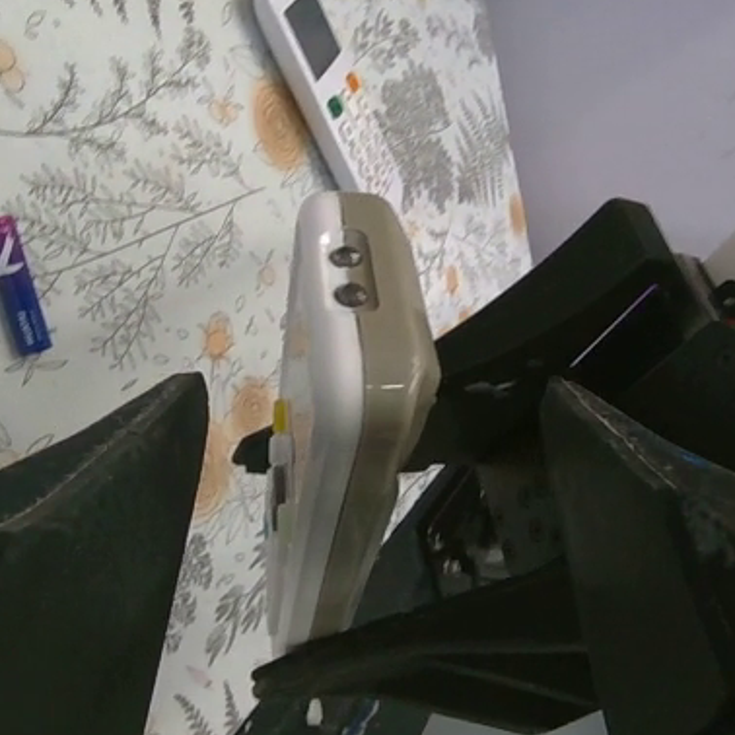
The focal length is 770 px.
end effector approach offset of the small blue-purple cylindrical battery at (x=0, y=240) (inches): 3.0
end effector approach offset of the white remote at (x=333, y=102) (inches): 9.4
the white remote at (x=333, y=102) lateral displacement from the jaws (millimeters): left: 24
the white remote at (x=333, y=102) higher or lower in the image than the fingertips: higher
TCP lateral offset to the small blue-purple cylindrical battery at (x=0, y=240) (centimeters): left: 11.3
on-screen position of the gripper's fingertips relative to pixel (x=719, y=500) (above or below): above
